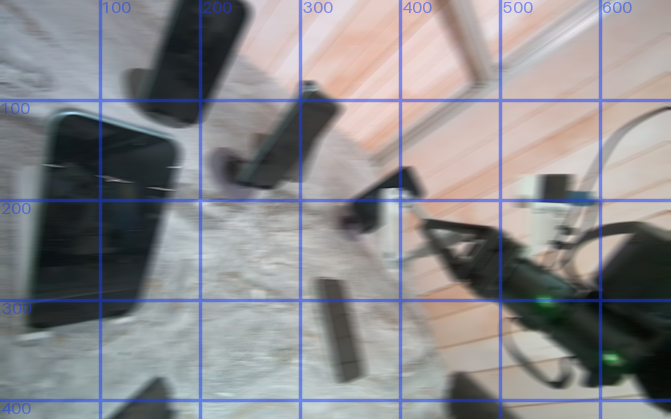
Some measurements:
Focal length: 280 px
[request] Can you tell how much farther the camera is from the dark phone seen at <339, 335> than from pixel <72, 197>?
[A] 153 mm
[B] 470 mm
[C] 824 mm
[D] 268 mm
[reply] [D] 268 mm
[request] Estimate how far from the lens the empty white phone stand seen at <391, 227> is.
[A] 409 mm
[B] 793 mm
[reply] [A] 409 mm
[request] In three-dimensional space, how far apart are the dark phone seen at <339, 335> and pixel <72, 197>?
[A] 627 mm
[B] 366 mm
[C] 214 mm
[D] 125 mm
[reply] [B] 366 mm
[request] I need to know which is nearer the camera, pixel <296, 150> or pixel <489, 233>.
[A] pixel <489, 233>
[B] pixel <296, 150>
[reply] [A] pixel <489, 233>
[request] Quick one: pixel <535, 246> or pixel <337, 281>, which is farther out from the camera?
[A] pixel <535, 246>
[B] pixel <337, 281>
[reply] [B] pixel <337, 281>
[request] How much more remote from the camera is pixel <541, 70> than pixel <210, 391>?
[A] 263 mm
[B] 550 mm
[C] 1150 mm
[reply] [B] 550 mm
